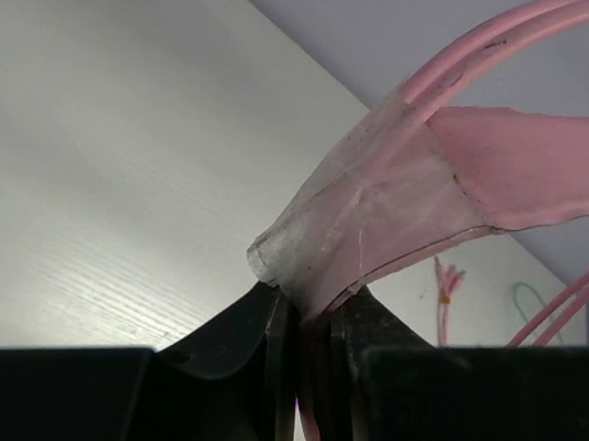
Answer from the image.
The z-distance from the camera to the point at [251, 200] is 48.3cm.
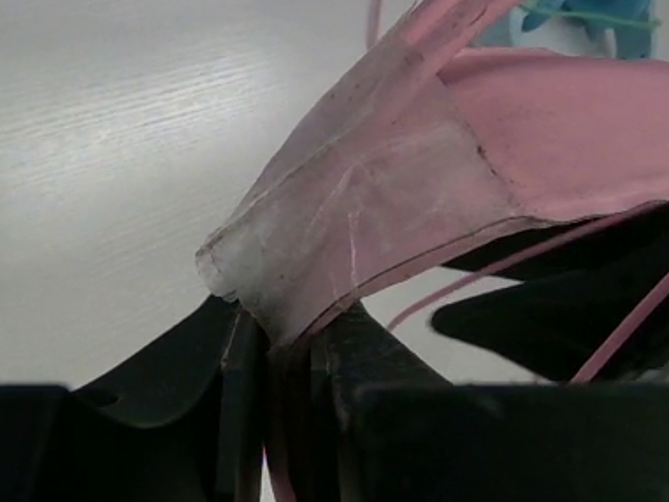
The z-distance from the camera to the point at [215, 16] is 47.5cm.
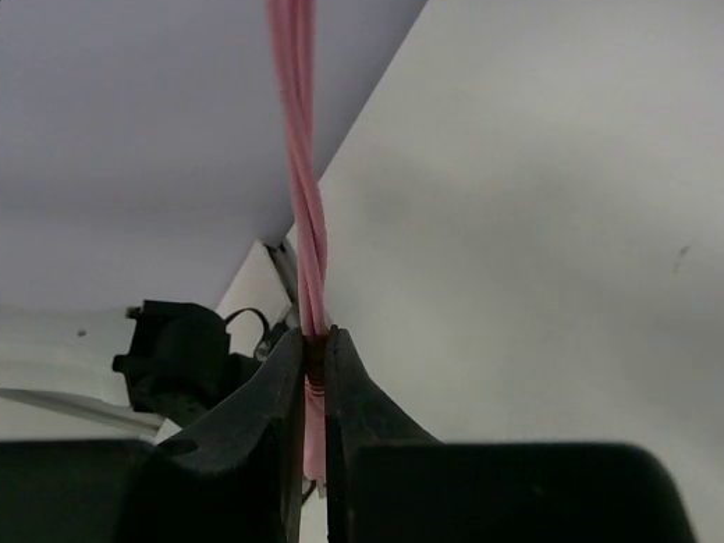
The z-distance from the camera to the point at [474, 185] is 40.1cm.
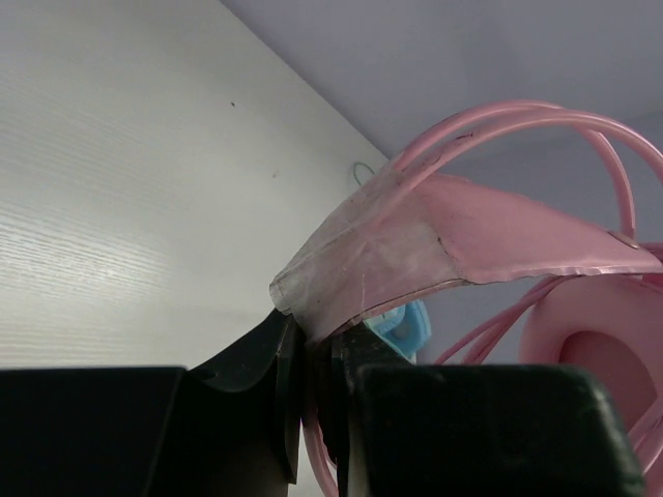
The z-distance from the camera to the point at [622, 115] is 73.1cm.
